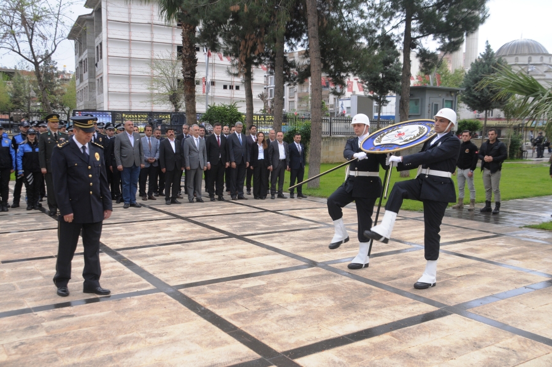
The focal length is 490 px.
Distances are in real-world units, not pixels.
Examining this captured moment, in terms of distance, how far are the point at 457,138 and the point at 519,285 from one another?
1.92 m

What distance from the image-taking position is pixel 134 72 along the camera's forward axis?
5653cm

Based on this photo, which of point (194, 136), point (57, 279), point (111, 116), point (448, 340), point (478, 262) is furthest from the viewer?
point (111, 116)

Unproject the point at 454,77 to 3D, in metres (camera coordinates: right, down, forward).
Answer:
(22.95, -13.66, 63.19)

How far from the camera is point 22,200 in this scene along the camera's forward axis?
13.9 metres

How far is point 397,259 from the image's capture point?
7.11 metres

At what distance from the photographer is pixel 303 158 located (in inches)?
577

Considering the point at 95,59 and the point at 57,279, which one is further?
the point at 95,59

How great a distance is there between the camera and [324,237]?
8719mm

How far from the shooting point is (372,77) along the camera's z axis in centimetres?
2892

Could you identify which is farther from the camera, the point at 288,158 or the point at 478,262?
the point at 288,158

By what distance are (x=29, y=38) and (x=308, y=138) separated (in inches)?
517

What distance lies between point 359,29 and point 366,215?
1257cm

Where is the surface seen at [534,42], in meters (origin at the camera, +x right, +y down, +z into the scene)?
(41.94, -22.84, 79.88)

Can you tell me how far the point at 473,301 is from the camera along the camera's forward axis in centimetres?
529

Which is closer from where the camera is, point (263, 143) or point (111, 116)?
point (263, 143)

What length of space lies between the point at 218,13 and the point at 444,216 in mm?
9546

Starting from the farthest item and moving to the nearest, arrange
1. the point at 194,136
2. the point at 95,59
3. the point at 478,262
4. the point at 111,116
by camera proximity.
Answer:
the point at 95,59 > the point at 111,116 > the point at 194,136 > the point at 478,262

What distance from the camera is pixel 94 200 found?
539 centimetres

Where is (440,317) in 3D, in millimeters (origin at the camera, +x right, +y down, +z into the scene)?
(1597, 1305, 4793)

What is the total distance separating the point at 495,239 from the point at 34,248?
762 centimetres

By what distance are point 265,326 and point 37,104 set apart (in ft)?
246

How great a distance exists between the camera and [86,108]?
6400 centimetres
